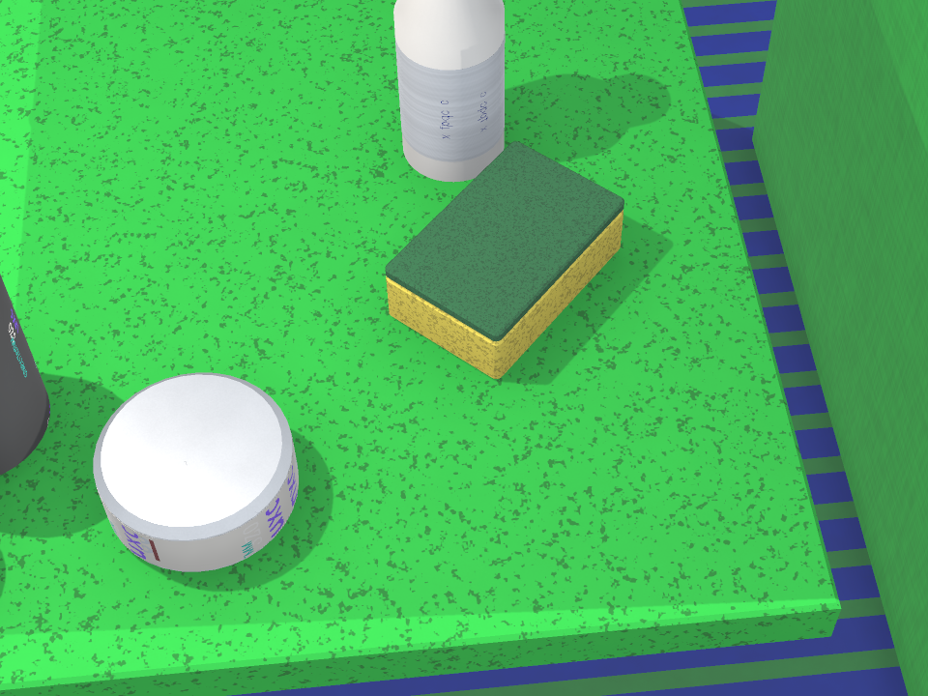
I want to know how far the can at pixel (196,472) is from pixel (181,566). (in centimeters)
=> Straight line: 4.1 centimetres.
How far is the can at pixel (196,472) from where the picture was taken, in centimeters?
=> Maybe 67.8 centimetres.
Distance from the sponge at pixel (505,258) to pixel (800,691), in centimeters?
=> roughly 79.3 centimetres
Can you tell how far pixel (633,548) is from the camera, in centimeters?
=> The camera is 69.2 centimetres from pixel (633,548).
Given pixel (800,691) and the sponge at pixel (505,258), return the one closer to the camera.
=> The sponge at pixel (505,258) is the nearer one.
Please compute the straight-line distance between pixel (458,445) and pixel (633,548). (in centimeters)
=> Approximately 9.2 centimetres.
Camera-to-pixel (249,430) range, in centimeters?
=> It's roughly 69.0 centimetres from the lens.
